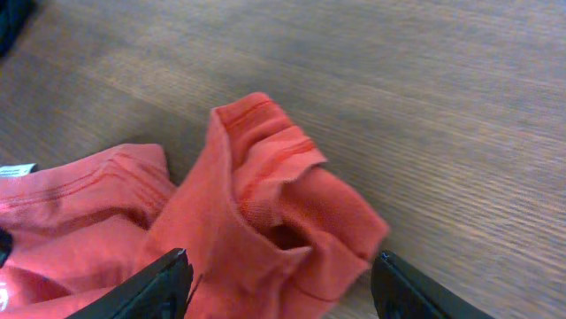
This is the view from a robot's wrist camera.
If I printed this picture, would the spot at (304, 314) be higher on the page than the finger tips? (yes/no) No.
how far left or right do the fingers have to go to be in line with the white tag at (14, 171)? Probably 20.0 centimeters left.
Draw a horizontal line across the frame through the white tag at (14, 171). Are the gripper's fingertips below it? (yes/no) Yes.
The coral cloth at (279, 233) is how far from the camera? It's about 12.7 centimeters away.
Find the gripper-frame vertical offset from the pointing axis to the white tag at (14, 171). It's 2.6 centimeters down in the gripper's frame.
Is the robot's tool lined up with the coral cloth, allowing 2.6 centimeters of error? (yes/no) yes
